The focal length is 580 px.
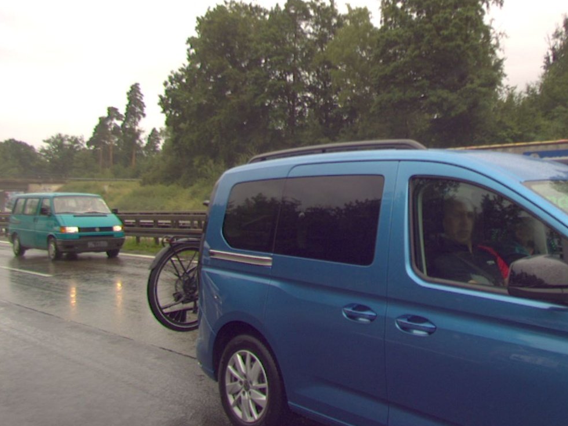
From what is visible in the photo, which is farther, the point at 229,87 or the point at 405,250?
the point at 229,87

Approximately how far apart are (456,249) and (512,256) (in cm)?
56

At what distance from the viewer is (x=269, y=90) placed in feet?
226

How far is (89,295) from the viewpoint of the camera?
57.1 feet

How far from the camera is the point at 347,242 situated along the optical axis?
10.1 feet

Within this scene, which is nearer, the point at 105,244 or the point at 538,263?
the point at 538,263

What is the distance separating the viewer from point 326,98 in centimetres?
6699

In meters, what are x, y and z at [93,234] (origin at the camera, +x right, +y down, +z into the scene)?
(-5.37, 0.60, 17.46)

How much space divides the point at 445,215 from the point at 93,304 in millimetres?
16066

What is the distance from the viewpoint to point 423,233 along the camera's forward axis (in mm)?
3282

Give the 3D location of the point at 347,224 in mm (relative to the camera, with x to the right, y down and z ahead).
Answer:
(349, 63, 3141)

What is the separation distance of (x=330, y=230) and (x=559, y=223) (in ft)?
4.07

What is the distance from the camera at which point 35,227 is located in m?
17.8

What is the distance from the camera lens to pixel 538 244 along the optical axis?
2.37 meters

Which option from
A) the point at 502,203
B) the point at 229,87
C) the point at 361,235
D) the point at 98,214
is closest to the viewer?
the point at 502,203

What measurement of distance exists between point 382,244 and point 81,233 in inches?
613

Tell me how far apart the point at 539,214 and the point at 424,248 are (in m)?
1.09

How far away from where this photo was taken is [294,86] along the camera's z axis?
230ft

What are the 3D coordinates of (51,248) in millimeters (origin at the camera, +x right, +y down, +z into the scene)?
(-6338, 919, 17055)

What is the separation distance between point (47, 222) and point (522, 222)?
1674cm

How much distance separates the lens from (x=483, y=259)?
368cm

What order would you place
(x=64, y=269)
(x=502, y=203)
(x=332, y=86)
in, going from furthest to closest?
(x=332, y=86) → (x=64, y=269) → (x=502, y=203)

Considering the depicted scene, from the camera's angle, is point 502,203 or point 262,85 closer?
point 502,203
